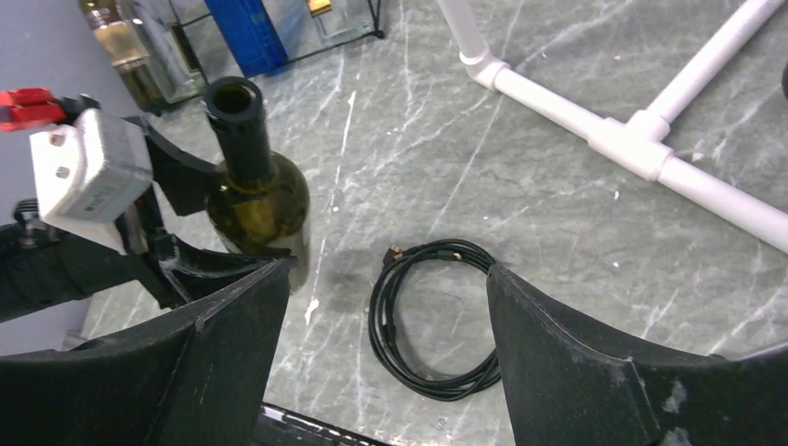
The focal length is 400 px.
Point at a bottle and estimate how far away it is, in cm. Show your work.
Location: (258, 194)
Opposite edges: (213, 185), (307, 183)
Size in the image = sqrt((307 - 213)^2 + (185 - 183)^2) = 94 px
Actual size ≈ 6.2 cm
Distance = focal length * actual size / size in the image = 400 * 6.2 / 94 = 26.4 cm
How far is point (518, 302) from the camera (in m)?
0.11
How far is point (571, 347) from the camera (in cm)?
7.4
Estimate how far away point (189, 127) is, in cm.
73.5
